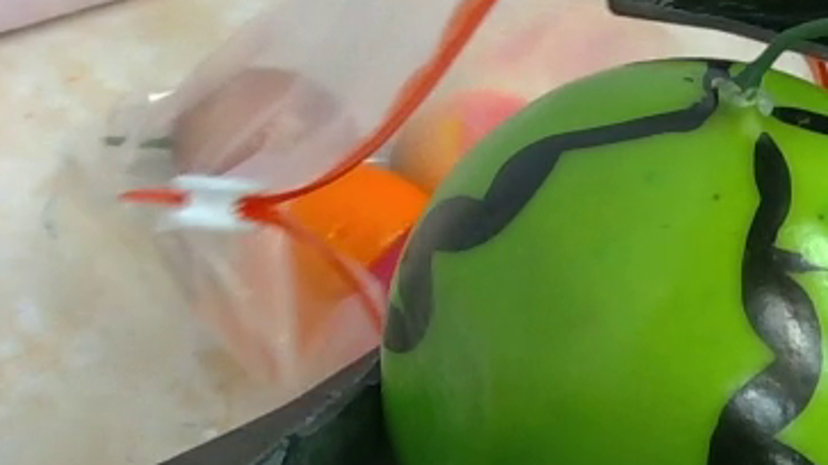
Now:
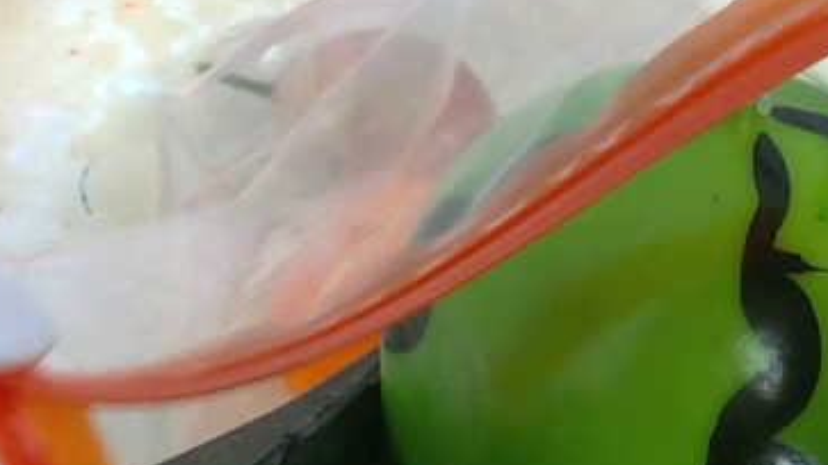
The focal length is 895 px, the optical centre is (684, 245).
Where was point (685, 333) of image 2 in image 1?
moved
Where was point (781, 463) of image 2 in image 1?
moved
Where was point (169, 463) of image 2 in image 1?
on the gripper
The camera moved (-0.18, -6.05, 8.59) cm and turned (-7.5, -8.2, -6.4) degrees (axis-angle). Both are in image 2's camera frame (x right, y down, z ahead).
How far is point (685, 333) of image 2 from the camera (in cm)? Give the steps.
Same point in image 1: it moved, so can't triangulate
Depth by eye ≈ 8.8 cm
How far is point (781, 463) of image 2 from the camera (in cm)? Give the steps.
Same point in image 1: it moved, so can't triangulate
Depth by eye ≈ 8.9 cm
